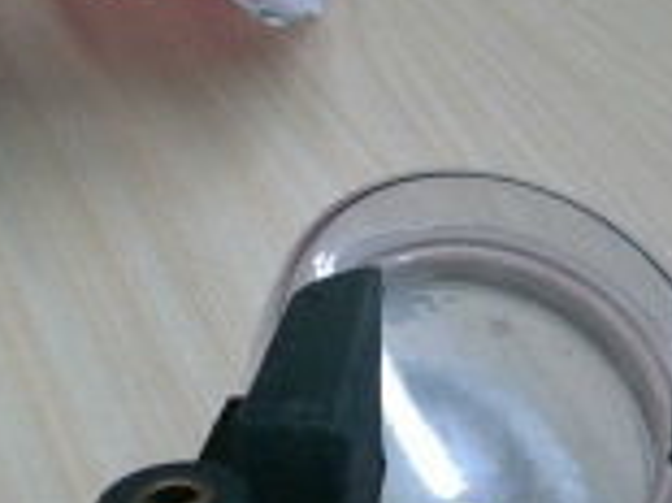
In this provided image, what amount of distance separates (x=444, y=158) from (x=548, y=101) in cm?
5.8

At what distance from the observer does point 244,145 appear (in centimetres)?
31.9

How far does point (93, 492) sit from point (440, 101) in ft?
0.614

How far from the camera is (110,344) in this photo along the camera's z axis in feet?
0.859

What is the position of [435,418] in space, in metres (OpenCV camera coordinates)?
(0.018, 0.029, 0.162)

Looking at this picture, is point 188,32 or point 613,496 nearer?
point 613,496

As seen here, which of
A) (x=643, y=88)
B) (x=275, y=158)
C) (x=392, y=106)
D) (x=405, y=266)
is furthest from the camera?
(x=643, y=88)

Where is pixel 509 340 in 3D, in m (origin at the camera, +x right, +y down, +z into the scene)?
(0.033, 0.017, 0.176)

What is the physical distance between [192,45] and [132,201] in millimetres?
79

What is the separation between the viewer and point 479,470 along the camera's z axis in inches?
6.10

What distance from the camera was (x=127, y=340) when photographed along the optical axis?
10.39 inches

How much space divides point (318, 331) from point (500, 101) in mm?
278

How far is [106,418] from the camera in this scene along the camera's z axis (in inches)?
9.74

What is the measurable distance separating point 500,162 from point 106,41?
0.144m

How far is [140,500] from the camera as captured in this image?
0.071 m

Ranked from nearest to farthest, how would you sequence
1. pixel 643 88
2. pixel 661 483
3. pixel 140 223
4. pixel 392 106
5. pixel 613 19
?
1. pixel 661 483
2. pixel 140 223
3. pixel 392 106
4. pixel 643 88
5. pixel 613 19

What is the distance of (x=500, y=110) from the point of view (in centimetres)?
34.8

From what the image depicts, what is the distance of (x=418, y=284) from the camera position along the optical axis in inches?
6.89

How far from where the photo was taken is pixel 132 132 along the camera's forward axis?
0.316 meters

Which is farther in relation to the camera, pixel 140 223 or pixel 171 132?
pixel 171 132

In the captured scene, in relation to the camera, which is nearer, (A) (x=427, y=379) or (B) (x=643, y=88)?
(A) (x=427, y=379)

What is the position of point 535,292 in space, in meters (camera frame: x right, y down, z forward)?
(0.038, 0.008, 0.176)

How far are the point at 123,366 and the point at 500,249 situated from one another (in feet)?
0.404
